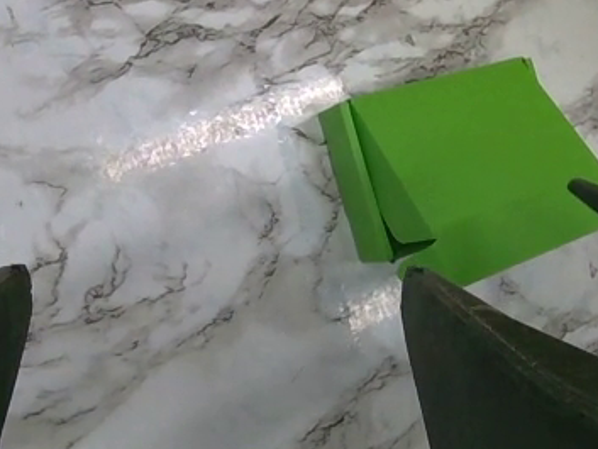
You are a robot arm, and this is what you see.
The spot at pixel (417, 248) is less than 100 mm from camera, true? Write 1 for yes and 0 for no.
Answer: 0
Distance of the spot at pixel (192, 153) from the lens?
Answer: 312 mm
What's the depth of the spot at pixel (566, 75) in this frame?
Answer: 428 mm
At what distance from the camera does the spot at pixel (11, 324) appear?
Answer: 133 mm
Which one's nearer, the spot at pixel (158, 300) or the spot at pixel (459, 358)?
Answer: the spot at pixel (459, 358)
